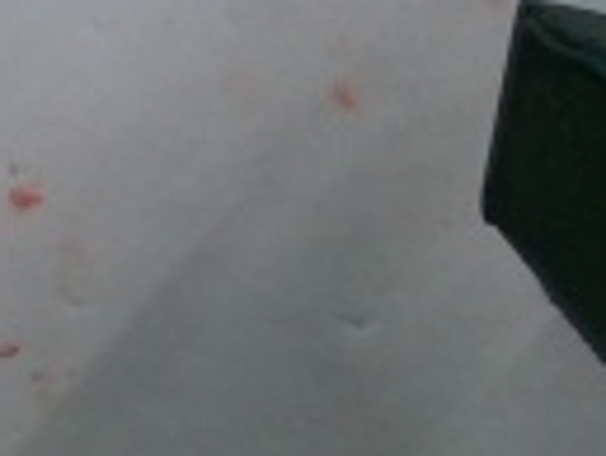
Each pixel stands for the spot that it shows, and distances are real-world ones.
The distance of pixel (11,448) from pixel (105,39) is about 58 millimeters.
From the lens, pixel (11,448) is about 129 millimeters away.
Pixel (72,425) lies at roughly 130 millimeters from the camera.
The picture puts pixel (176,58) at a depth of 142 millimeters.
Pixel (378,223) has a depth from the camera of 134 millimeters.
The camera sees pixel (279,223) at a depth of 135 millimeters.
